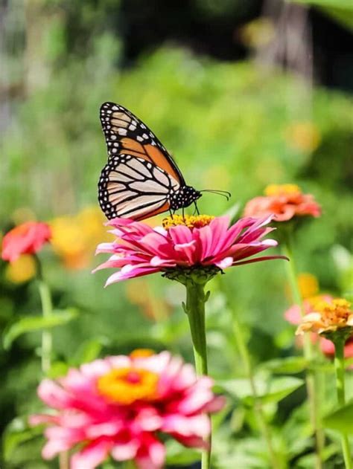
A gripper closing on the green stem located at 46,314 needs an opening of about 0.5 centimeters.
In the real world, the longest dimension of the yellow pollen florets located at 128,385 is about 2.5 centimeters.
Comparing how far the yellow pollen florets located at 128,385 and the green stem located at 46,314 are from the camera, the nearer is the yellow pollen florets.
